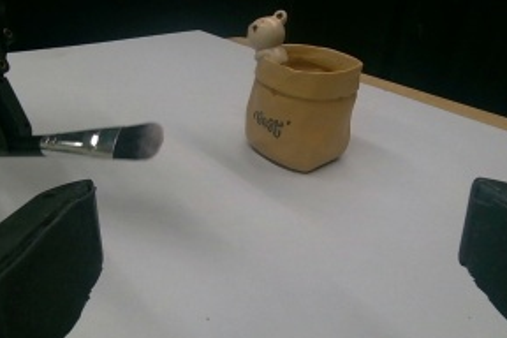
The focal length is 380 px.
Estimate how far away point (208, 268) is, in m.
0.205
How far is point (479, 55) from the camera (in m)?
1.507
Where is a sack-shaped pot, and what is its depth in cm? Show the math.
Pixel: (303, 95)
Edges: (250, 99), (349, 116)
Size in pixels = sqrt((349 - 250)^2 + (116 - 99)^2) = 100 px
True size ≈ 7.5 cm
Depth = focal length * true size / size in pixels = 380 * 7.5 / 100 = 28.5 cm
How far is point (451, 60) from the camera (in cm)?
154.8
